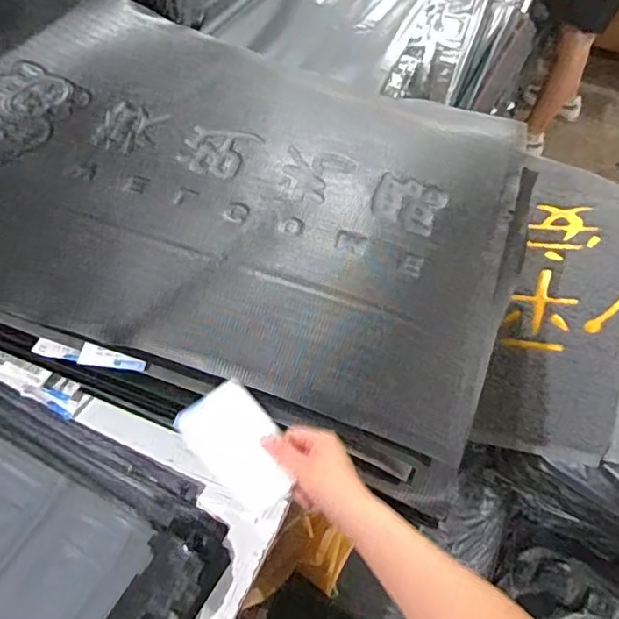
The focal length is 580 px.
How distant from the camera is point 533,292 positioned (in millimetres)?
1020

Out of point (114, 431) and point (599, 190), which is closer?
point (114, 431)

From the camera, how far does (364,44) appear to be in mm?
1169

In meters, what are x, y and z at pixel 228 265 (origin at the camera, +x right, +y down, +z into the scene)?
(-0.100, -0.054, 0.717)

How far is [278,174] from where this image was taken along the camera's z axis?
0.800m

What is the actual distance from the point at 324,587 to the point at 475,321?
50.4 cm

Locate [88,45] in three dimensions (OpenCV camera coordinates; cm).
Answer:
(-34.7, -41.5, 92.2)

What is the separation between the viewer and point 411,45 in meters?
1.128

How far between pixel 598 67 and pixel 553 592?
202.3 centimetres

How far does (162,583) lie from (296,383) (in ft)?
0.764

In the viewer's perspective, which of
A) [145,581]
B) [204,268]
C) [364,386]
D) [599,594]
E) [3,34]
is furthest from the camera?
[599,594]

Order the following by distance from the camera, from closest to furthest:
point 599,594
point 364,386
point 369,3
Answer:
point 364,386, point 599,594, point 369,3

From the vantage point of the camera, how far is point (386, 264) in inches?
28.61

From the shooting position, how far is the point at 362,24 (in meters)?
1.210

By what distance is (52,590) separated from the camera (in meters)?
0.534

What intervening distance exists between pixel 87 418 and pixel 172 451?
113 millimetres

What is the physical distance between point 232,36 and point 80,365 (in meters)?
0.746

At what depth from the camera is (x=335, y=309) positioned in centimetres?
68.0

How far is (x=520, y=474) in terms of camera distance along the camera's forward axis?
100.9 centimetres

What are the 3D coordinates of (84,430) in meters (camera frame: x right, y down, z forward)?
(-0.263, 0.141, 0.685)

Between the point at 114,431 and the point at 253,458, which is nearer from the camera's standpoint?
the point at 253,458

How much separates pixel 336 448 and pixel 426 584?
0.509 feet

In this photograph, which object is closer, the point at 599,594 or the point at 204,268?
the point at 204,268
